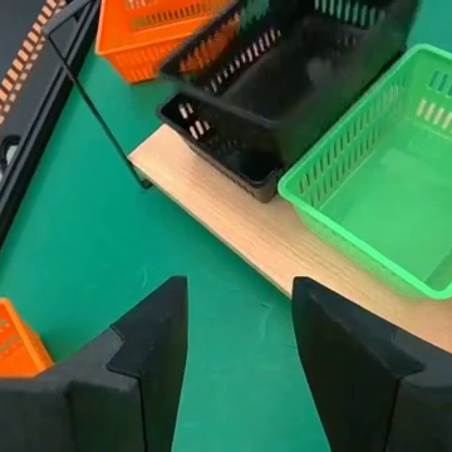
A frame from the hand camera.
To reach the black basket near (284, 60), how far do I go left or right, up or down, forward or back (meters)?
Answer:
0.060 metres to the right, 0.074 metres up, 0.284 metres forward
left or right of the gripper, the green basket near (409, 187)?
Answer:
right
how far forward must the claw go to be level with the green basket near (409, 187)
Measure in meters.
Answer:
0.197 metres
